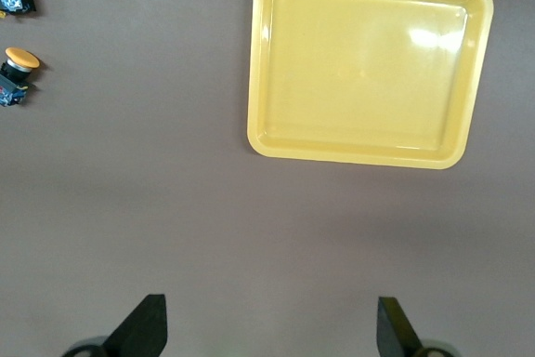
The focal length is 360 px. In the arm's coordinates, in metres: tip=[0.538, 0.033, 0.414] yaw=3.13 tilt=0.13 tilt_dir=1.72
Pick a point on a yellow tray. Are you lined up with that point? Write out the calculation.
Yellow tray: at (367, 158)
Where the gripper would land: (284, 149)
Gap right in the image ~ 0.128 m
Gap up in the image ~ -0.017 m
Image right, in the arm's axes = (cos(yaw), sin(yaw)) = (cos(3.13), sin(3.13)) = (-1.000, 0.012)
Image up, in the arm's axes = (-sin(yaw), cos(yaw)) = (-0.012, -1.000)
Move = gap right * image right + gap up * image up = 0.128 * (-1.000, 0.012) + (-0.017) * (-0.012, -1.000) = (-0.128, 0.019) m
New position = tip + move = (0.538, 0.033) + (-0.128, 0.019) = (0.410, 0.052) m
Length of the move = sqrt((-0.128)**2 + 0.019**2) = 0.129 m
Lined up (within 0.02 m)? 0.129 >= 0.02, so no
